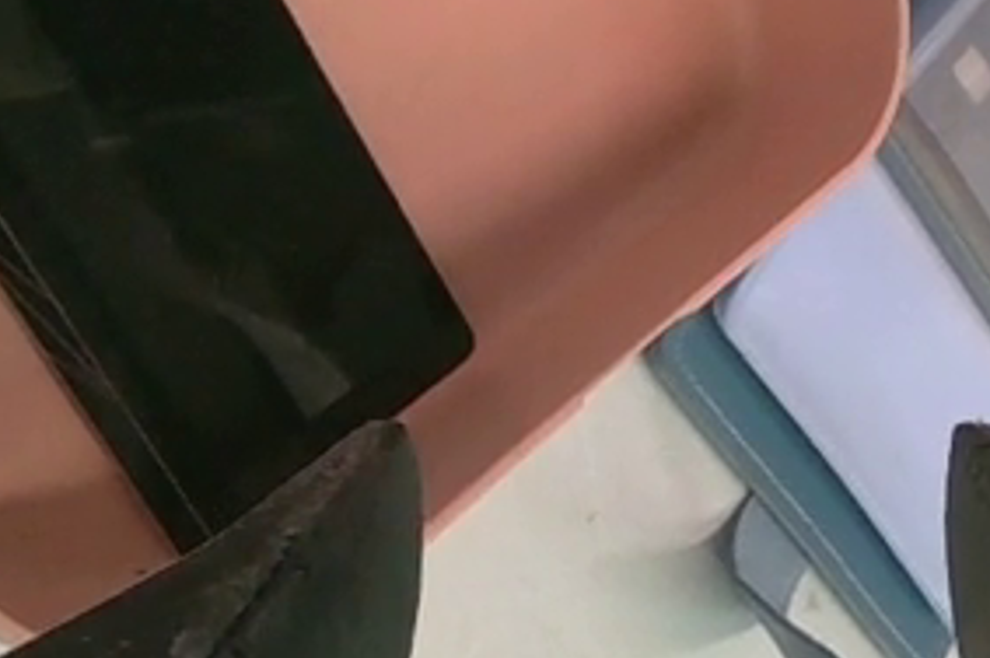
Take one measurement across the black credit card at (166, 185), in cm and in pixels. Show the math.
Physical size ≈ 5.7 cm
Endpoints: (5, 290), (328, 81)
Size in pixels = √((328 - 5)² + (290 - 81)²) = 385 px
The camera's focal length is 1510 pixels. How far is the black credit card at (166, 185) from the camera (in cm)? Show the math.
Depth = focal length · physical size / size in pixels = 1510 · 5.7 / 385 = 22.4 cm
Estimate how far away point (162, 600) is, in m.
0.099
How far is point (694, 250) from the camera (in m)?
0.258
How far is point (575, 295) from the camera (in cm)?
25.7
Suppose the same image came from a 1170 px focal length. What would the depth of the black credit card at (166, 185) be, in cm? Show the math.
Depth = focal length · physical size / size in pixels = 1170 · 5.7 / 385 = 17.3 cm
